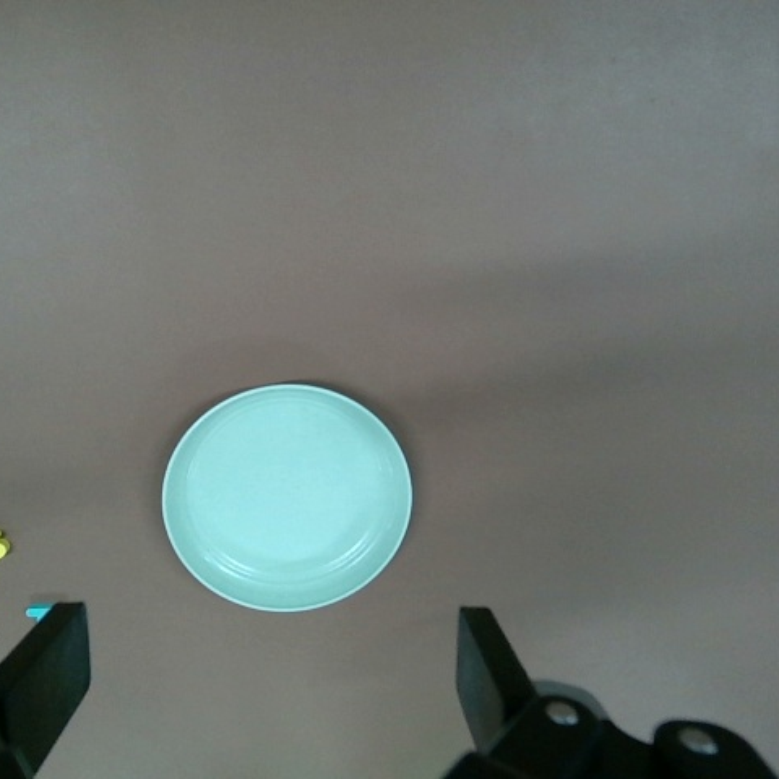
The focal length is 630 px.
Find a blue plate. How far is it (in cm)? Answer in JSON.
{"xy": [286, 495], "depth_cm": 52.0}
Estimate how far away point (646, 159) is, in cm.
46.7
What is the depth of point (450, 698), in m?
0.596
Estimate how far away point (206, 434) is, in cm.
49.3
